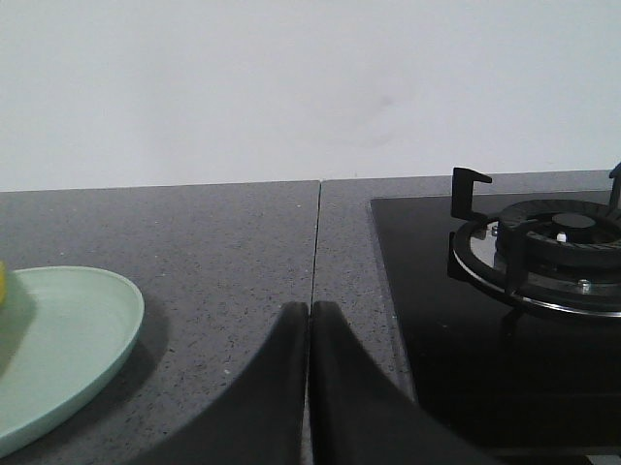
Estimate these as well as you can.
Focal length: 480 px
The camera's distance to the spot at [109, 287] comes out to 35 cm.
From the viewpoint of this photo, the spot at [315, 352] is 9 cm away.
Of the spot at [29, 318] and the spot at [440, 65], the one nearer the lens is the spot at [29, 318].
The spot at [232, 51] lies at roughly 61 cm from the camera.
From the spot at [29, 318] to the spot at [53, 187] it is 39 cm.
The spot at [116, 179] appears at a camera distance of 67 cm.
